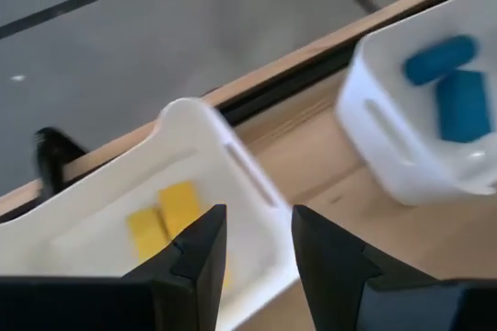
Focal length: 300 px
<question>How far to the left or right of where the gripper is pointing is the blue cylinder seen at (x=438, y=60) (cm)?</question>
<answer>Right 18.1 centimeters.</answer>
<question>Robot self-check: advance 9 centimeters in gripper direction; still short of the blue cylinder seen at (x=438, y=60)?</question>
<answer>Yes.</answer>
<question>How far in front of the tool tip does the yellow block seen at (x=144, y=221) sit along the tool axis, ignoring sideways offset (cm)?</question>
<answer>11.9 centimeters.</answer>
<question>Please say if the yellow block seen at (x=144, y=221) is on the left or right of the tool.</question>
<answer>Left.</answer>
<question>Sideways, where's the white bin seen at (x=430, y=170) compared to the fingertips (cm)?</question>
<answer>Right 12.2 centimeters.</answer>
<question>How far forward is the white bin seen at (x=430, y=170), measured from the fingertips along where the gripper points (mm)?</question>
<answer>94 millimeters.</answer>
